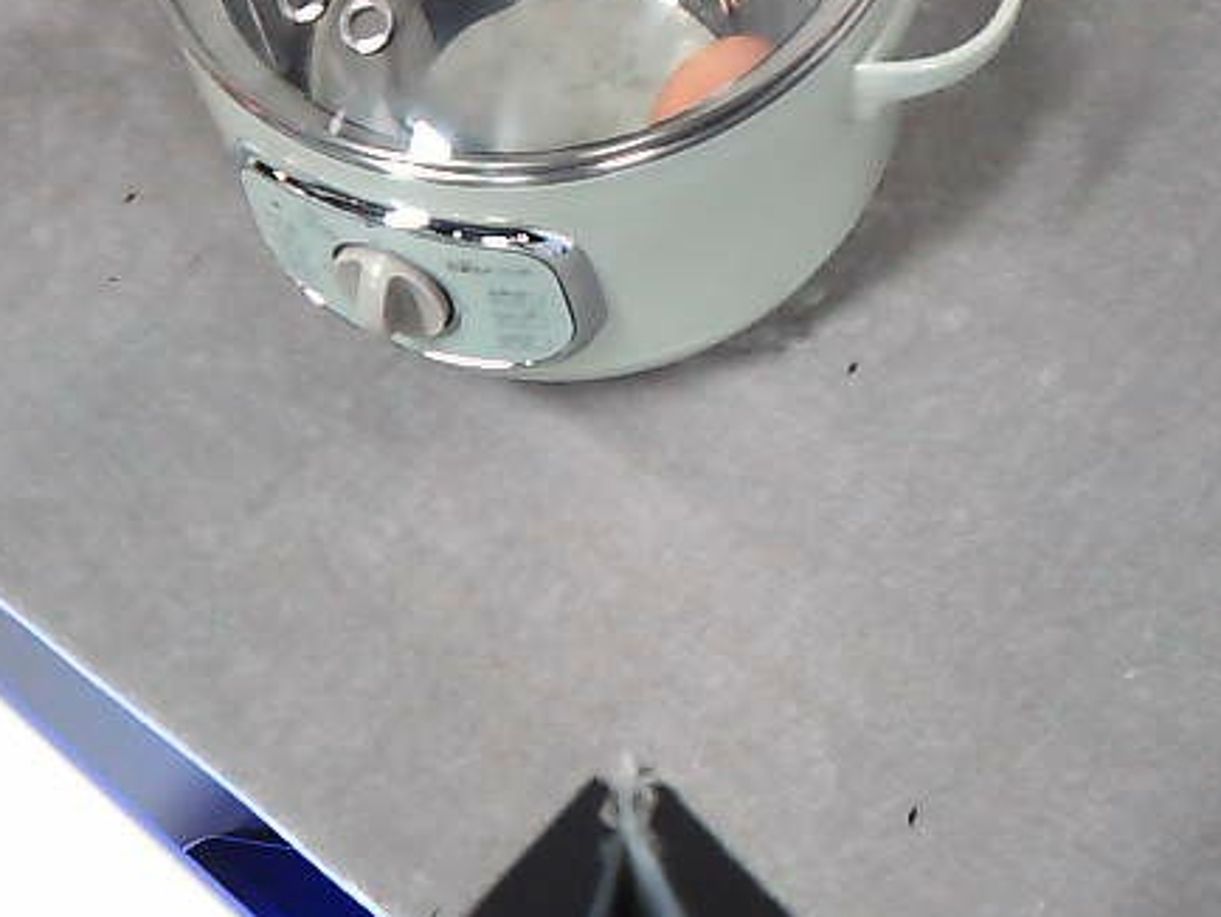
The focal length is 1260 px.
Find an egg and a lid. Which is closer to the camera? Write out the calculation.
Egg: pixel (718, 57), depth ~ 40.9 cm
Lid: pixel (431, 32), depth ~ 50.0 cm
Compare the depths: 40.9 < 50.0
Closer to the camera: egg
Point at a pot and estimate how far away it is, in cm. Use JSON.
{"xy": [676, 136], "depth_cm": 35.1}
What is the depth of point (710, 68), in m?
0.403
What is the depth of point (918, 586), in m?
0.440
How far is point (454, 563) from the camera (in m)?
0.456
